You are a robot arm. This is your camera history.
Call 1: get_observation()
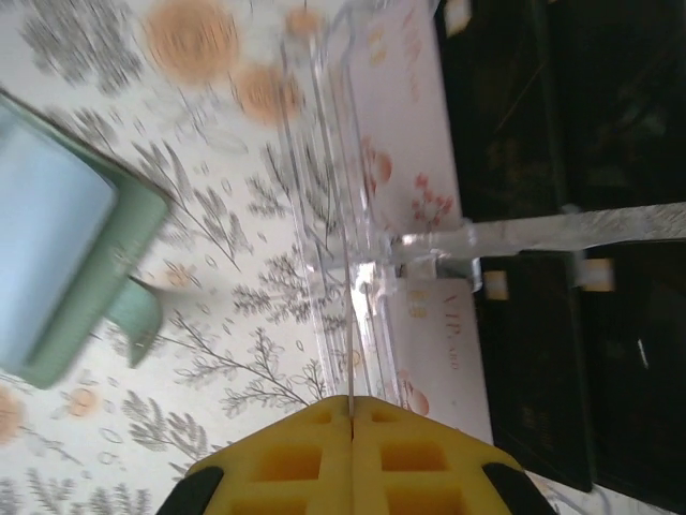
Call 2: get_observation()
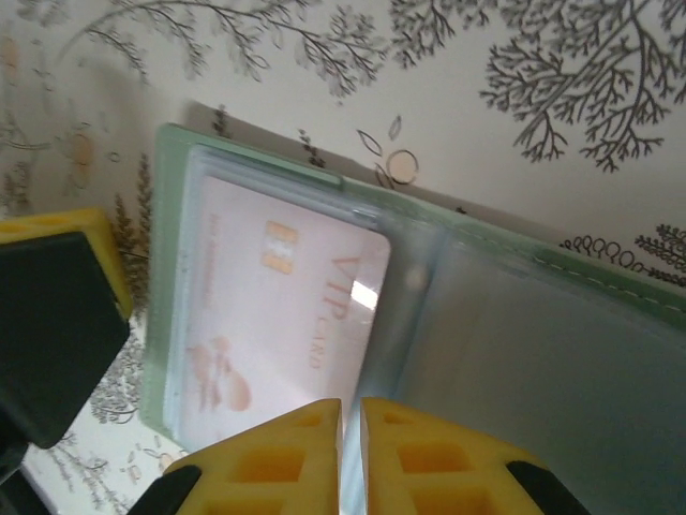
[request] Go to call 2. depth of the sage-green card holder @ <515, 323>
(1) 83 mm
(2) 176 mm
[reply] 1
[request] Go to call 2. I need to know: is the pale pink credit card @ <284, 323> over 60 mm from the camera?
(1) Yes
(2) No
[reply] 1
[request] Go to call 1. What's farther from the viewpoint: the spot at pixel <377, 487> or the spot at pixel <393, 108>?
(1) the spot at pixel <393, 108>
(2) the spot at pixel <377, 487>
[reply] 1
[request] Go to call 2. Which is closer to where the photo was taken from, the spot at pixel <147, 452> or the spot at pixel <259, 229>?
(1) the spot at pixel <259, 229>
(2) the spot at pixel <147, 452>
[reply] 1
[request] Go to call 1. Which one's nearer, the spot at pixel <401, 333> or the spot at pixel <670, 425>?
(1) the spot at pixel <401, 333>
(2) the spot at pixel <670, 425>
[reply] 2
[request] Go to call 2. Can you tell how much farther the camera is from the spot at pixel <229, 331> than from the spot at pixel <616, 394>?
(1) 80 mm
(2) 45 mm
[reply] 2
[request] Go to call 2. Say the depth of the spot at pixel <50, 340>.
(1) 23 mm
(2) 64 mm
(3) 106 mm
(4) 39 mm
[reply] 3
